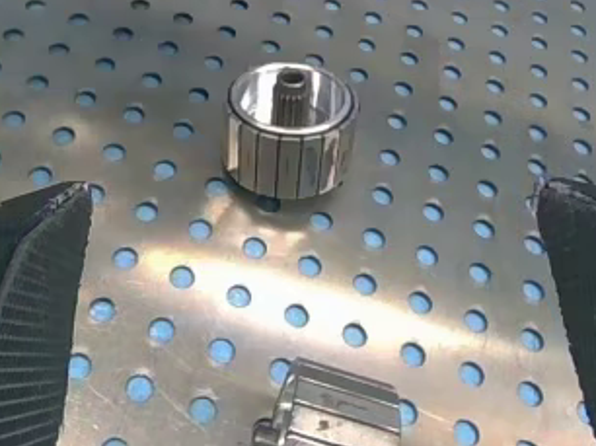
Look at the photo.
**Question:** In the real world, how wide is the metal roller at (x=289, y=110), in cm? No need to be exact. Number only.
**Answer:** 3

**Question:** What's the distance to the metal roller at (x=289, y=110) from the camera position, in cm? No need to be exact. Number only.
**Answer:** 21

